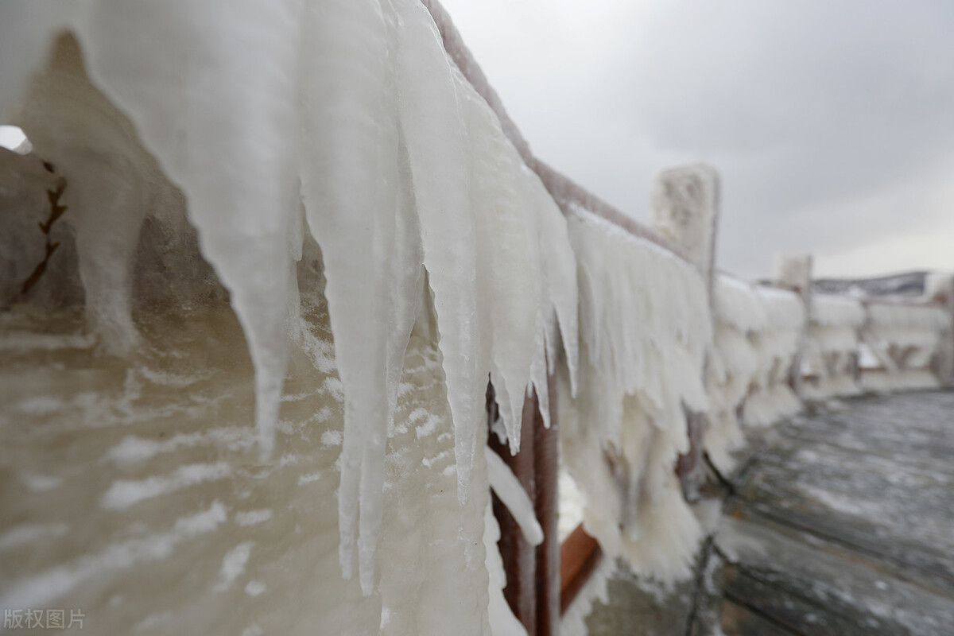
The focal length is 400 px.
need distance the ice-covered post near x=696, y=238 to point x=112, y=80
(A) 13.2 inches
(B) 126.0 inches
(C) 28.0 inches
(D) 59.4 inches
D
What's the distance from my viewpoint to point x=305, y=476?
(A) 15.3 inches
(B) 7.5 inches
A
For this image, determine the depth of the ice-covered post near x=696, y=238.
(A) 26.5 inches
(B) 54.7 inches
B
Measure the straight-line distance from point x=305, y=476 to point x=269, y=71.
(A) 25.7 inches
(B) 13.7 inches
B
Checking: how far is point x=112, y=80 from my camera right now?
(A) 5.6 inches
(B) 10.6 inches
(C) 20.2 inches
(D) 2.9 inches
B
